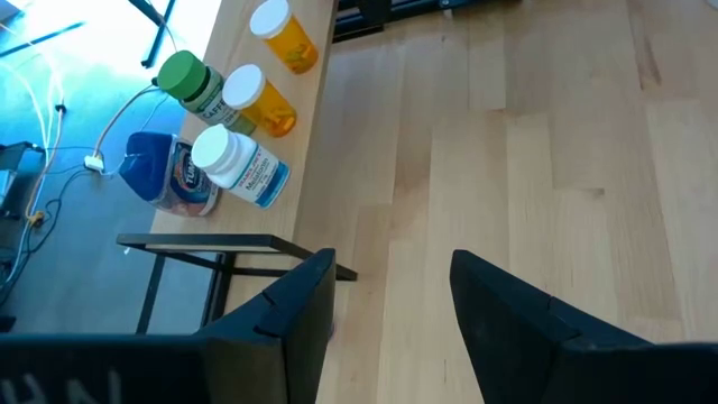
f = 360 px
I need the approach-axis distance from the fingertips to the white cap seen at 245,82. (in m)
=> 0.254 metres
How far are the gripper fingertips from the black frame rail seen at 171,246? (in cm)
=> 31.3 centimetres
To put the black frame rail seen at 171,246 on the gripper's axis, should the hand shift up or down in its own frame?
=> down
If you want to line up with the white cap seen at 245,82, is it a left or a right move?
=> left
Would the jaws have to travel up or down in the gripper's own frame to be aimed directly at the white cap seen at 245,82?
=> up
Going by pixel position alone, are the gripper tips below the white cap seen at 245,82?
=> yes
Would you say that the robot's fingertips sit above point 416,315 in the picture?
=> yes
